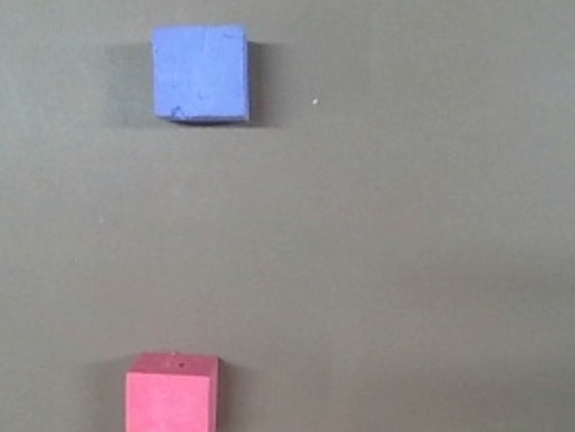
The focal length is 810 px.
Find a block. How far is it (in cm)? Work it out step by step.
Position in the image: (171, 385)
Opposite edges: (127, 401), (214, 406)
Apparent size = sqrt((214 - 127)^2 + (406 - 401)^2) = 87 px
True size ≈ 6.2 cm
Depth = focal length * true size / apparent size = 810 * 6.2 / 87 = 57.7 cm
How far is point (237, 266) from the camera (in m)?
0.615
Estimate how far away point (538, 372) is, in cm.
62.2
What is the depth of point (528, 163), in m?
0.598
